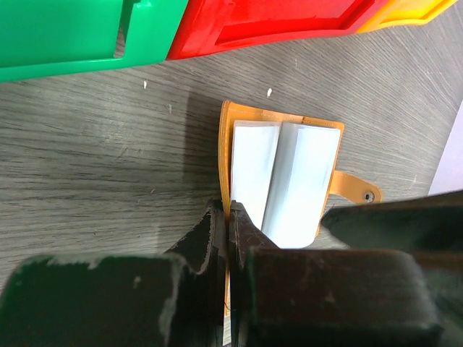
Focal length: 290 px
Does the end effector have to travel left to line up with the tan-orange card holder near (348, 186)? No.
Quick check: fingertips to the red bin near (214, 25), along the approach axis, how far? Something like 0.4 in.
